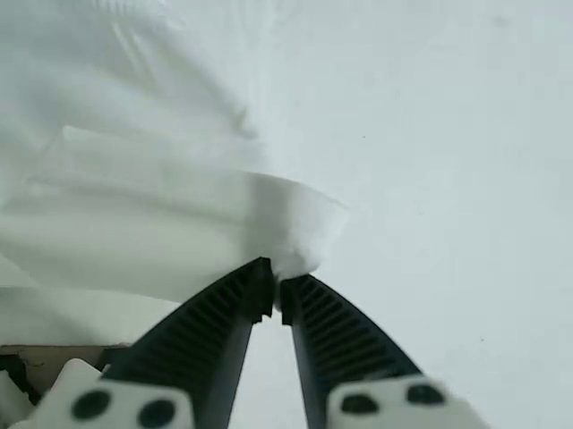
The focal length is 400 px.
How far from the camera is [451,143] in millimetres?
223

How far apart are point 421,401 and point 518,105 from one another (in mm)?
207

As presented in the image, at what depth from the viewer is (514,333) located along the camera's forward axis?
25.8cm

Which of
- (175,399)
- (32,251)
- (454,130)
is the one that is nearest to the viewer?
(175,399)

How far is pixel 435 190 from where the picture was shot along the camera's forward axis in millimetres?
226

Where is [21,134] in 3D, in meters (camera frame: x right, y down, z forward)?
(-0.121, -0.036, 0.179)

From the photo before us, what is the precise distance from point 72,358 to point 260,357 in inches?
3.72

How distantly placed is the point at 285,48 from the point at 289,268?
0.111m

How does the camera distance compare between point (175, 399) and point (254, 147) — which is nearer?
point (175, 399)

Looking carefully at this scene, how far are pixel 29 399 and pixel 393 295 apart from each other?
0.653 ft

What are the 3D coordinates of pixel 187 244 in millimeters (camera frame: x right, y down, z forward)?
(-47, 13, 174)

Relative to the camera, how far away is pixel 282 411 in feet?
0.763

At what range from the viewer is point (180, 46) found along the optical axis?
185 millimetres

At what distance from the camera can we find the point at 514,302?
253 millimetres

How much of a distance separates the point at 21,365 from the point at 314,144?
7.15 inches

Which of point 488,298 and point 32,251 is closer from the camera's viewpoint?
point 32,251

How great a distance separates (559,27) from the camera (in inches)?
8.77

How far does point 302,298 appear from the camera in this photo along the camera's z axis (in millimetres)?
117

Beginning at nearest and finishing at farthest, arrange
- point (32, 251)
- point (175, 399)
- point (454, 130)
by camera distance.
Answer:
point (175, 399) → point (32, 251) → point (454, 130)

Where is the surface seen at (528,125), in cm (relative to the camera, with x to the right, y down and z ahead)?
(13.2, -5.1, 23.1)

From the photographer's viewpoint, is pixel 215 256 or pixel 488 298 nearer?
pixel 215 256

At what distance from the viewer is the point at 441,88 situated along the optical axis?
215 millimetres

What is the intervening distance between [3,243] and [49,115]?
0.193 ft
